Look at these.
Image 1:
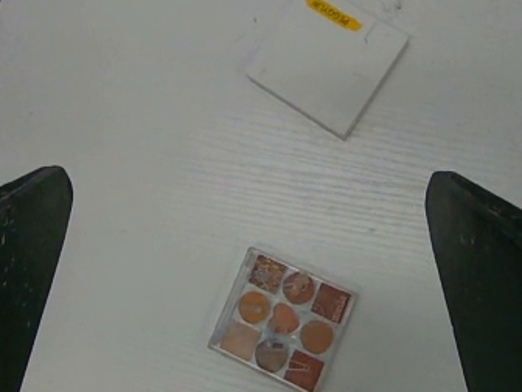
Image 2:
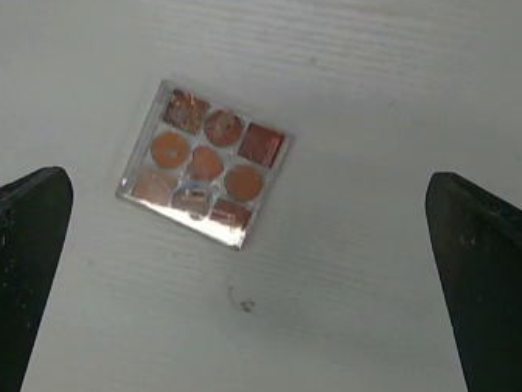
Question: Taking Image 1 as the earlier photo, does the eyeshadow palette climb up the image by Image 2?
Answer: Yes.

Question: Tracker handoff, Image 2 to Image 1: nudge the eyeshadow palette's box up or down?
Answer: Down.

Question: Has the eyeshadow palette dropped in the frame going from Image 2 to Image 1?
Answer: Yes.

